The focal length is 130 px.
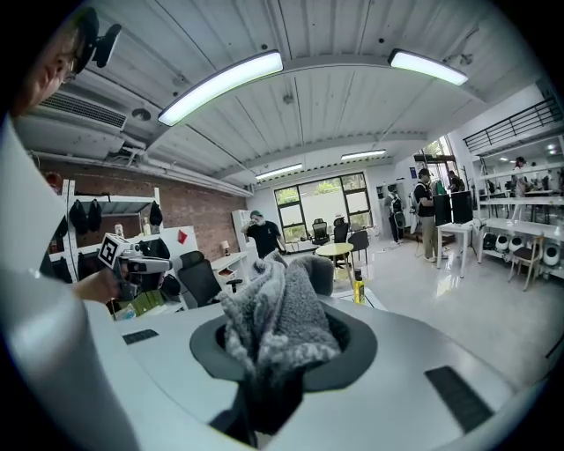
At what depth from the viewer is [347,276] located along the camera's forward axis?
199.4 centimetres

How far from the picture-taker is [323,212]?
5.077 meters

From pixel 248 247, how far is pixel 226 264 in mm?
1441

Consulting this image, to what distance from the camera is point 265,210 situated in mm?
5199

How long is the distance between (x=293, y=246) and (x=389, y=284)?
3605mm

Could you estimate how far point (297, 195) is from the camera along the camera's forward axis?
16.813 ft

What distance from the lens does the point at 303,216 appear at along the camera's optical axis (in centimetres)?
519.3

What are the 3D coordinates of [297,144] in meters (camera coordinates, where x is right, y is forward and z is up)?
(0.300, 2.788, 1.918)

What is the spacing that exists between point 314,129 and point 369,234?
3908 mm

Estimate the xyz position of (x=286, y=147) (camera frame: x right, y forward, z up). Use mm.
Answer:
(57, 2860, 1864)

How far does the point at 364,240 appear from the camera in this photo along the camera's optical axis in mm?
2549

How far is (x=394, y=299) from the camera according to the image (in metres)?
1.444

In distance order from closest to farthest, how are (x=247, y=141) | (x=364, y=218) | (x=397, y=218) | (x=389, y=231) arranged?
(x=247, y=141)
(x=397, y=218)
(x=389, y=231)
(x=364, y=218)

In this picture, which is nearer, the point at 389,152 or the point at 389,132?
the point at 389,132

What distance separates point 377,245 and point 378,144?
299.5cm

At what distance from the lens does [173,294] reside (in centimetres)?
122.8

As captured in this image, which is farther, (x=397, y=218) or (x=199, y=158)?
(x=397, y=218)

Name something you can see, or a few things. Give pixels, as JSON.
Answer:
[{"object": "grey cloth", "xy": [269, 321]}]
